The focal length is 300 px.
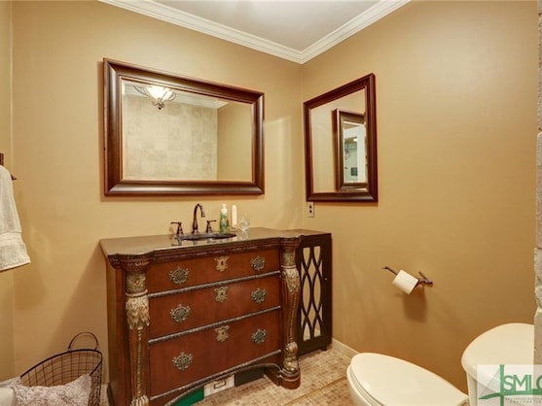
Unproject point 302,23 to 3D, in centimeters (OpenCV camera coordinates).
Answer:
(24, -137, 227)

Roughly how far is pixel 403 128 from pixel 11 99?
2348mm

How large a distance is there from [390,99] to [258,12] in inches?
44.3

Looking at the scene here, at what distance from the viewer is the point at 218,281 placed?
172cm

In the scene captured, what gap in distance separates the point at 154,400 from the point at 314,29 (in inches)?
107

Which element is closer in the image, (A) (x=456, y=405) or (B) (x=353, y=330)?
(A) (x=456, y=405)

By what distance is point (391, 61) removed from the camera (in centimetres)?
200

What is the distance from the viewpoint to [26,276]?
5.54ft

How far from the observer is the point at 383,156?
2068 mm

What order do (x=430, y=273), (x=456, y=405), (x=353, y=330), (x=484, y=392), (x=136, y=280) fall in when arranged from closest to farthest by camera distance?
1. (x=484, y=392)
2. (x=456, y=405)
3. (x=136, y=280)
4. (x=430, y=273)
5. (x=353, y=330)

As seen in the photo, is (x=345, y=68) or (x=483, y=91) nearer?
(x=483, y=91)

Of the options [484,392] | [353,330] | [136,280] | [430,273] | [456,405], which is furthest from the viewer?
[353,330]

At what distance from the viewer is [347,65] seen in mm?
2318

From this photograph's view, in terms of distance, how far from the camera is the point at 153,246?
5.26 feet

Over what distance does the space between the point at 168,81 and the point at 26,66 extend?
2.63 ft

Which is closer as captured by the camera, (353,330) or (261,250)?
(261,250)

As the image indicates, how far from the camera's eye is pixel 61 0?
177cm

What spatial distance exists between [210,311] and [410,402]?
1.05 meters

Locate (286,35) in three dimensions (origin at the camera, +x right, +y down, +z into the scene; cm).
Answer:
(13, -137, 243)

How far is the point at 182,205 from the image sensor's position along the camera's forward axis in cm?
217

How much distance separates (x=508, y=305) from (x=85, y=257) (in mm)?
2370

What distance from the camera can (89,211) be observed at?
6.05ft

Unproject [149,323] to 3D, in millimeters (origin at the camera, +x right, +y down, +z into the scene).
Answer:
(-623, 620, 1503)
